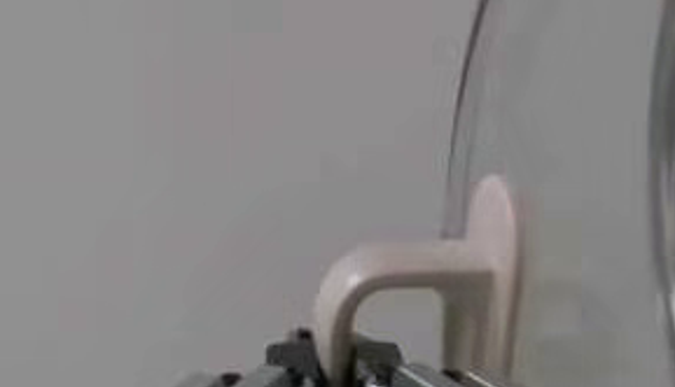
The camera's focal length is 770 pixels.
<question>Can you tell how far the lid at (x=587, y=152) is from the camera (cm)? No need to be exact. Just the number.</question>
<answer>53</answer>
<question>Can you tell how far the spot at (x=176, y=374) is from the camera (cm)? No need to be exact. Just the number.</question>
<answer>54</answer>
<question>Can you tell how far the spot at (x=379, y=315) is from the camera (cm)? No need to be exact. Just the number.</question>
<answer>54</answer>
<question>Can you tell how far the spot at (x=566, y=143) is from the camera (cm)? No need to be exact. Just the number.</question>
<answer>54</answer>
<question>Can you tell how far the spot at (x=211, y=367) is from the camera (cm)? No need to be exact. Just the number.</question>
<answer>54</answer>
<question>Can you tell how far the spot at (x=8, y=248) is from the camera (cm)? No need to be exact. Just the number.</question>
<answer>54</answer>
